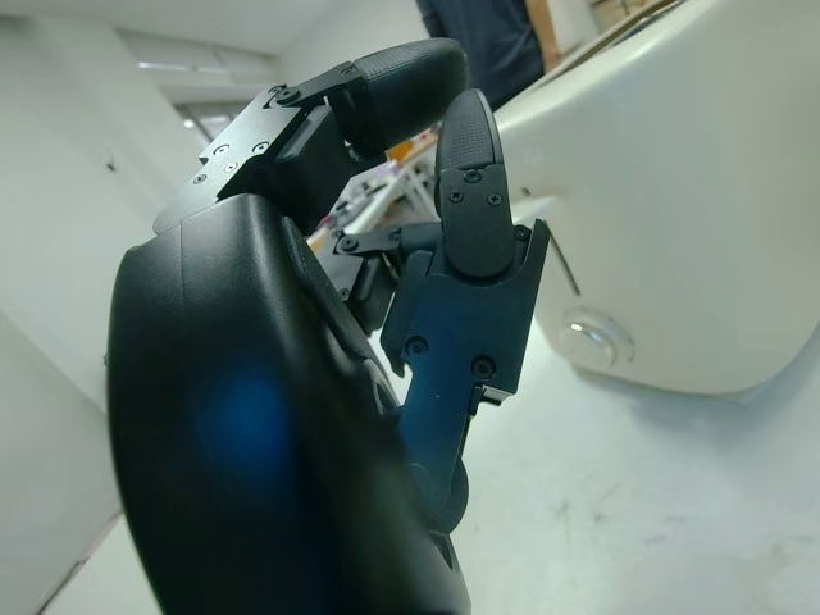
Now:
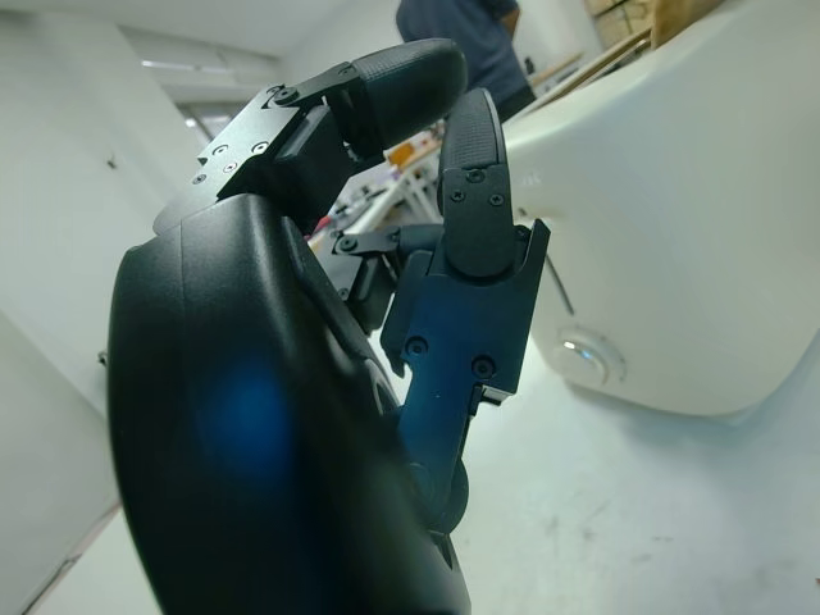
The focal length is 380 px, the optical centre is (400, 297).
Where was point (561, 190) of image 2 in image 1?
[566, 166]
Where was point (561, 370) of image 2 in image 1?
[568, 354]
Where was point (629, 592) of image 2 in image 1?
[643, 573]
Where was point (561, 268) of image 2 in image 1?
[566, 248]
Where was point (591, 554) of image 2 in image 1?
[602, 536]
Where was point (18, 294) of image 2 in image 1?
[21, 298]
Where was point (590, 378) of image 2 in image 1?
[597, 360]
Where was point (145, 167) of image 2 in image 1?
[144, 168]
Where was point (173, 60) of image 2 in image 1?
[169, 61]
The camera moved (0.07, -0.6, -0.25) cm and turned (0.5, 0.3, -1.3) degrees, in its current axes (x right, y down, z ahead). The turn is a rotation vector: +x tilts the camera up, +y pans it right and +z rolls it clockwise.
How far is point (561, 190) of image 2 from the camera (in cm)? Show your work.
Match in image 1: (566, 166)
Lens distortion: small
Without the rotation = (566, 166) rotated by (-0.5, -0.3, 1.3) degrees = (566, 174)
Shift in y = 174 - 190 = -16 px
Pixels from centre = 174 - 297 = -123 px
Depth = (focal length * move down - pixels from centre * move ahead) / shift = (380 * (-0.6) - (-123) * (-0.25)) / (-16) = (-228 - 30.75) / (-16) = -258.75 / (-16) = 16.2 cm
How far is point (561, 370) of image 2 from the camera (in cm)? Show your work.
Match in image 1: (568, 354)
Lens distortion: small
Without the rotation = (568, 354) rotated by (-0.5, -0.3, 1.3) degrees = (564, 361)
Shift in y = 361 - 370 = -9 px, too small to triangulate
Depth by eye ~ 22.9 cm
